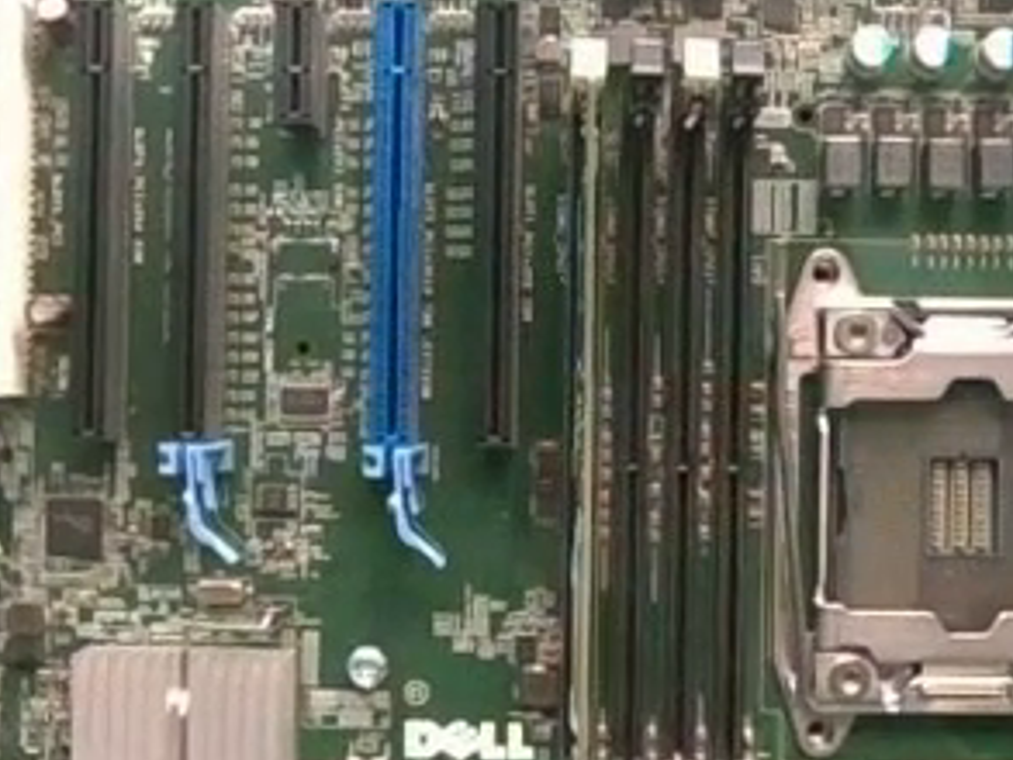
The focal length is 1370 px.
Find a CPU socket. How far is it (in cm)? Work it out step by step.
Position in the image: (945, 530)
Endpoints: (962, 298), (962, 713)
Span in pixels = 713 - 298 = 415 px
Actual span ≈ 8.4 cm
Distance from the camera = focal length × actual span / span in pixels = 1370 × 8.4 / 415 = 27.7 cm
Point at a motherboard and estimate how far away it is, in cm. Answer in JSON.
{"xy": [655, 350], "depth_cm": 27.9}
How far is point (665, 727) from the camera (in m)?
0.277
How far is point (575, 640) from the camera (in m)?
0.277
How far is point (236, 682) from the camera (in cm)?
27.4
